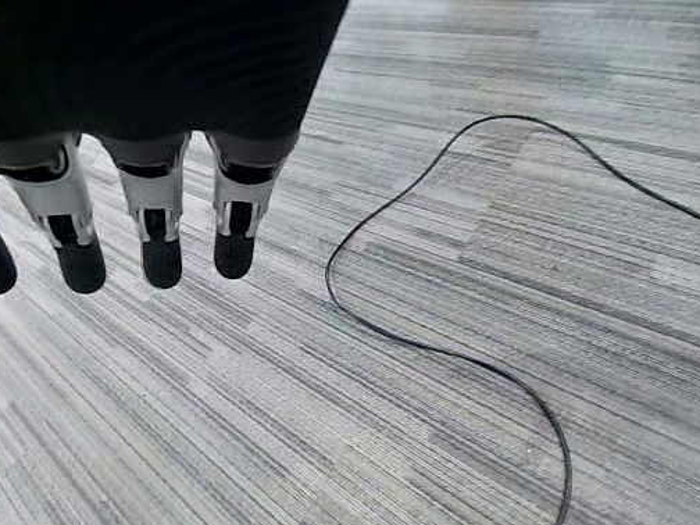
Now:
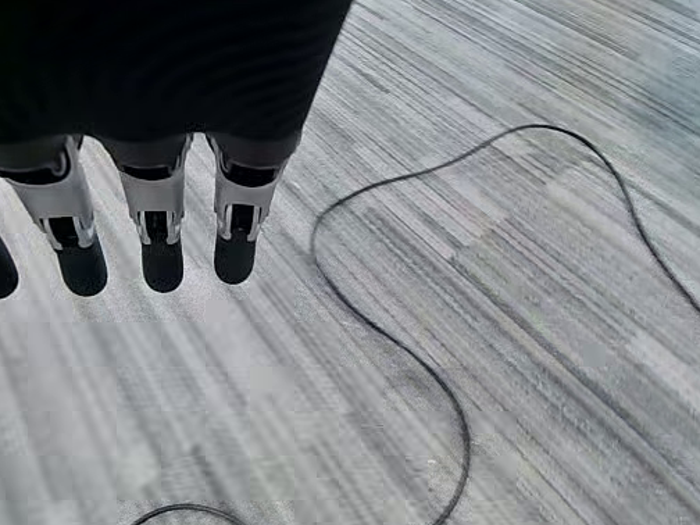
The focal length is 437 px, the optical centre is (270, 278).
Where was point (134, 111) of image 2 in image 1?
on the gripper
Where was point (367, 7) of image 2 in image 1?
hidden
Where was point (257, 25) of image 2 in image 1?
on the gripper
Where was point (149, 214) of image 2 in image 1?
on the gripper
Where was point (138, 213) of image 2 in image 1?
on the gripper
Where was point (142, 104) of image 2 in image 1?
on the gripper
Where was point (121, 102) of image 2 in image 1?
on the gripper
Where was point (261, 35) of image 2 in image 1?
on the gripper
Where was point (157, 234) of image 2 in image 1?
on the gripper
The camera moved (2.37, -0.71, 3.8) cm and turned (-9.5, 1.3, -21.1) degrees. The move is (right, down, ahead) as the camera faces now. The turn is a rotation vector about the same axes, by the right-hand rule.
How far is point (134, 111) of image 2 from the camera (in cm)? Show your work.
In image 1: it moves with the camera, so can't triangulate
Depth ≈ 5.9 cm
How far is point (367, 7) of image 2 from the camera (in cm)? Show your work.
In image 1: hidden, so can't triangulate
Depth ≈ 91.8 cm
